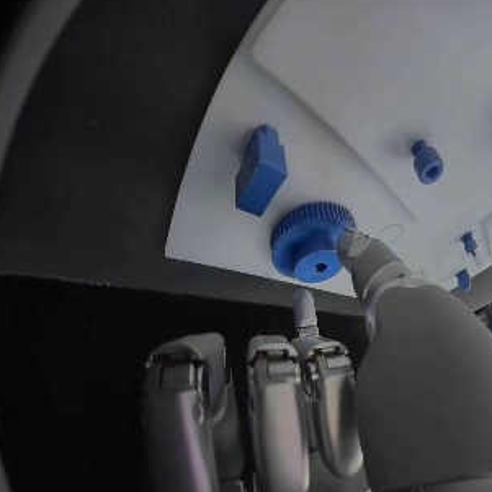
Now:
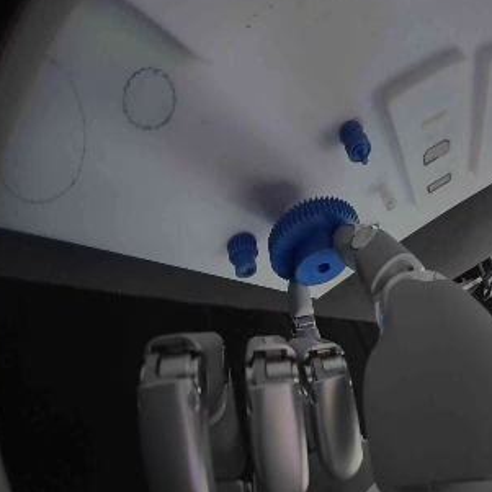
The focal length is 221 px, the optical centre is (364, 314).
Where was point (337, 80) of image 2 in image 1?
[468, 220]
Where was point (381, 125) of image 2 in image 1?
[482, 230]
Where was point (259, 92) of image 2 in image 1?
[436, 229]
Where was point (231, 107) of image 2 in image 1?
[423, 235]
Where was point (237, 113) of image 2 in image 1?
[424, 237]
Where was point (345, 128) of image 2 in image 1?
[466, 236]
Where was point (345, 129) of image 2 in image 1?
[466, 237]
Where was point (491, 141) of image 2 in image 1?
out of view
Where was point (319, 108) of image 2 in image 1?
[457, 231]
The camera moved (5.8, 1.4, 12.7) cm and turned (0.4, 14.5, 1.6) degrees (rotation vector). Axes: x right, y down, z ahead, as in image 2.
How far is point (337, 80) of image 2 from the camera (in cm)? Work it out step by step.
Match in image 1: (468, 220)
Lens distortion: too large to triangulate
Estimated depth ~ 7.9 cm
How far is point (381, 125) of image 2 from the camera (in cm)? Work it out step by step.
Match in image 1: (482, 230)
Lens distortion: too large to triangulate
Estimated depth ~ 11.0 cm
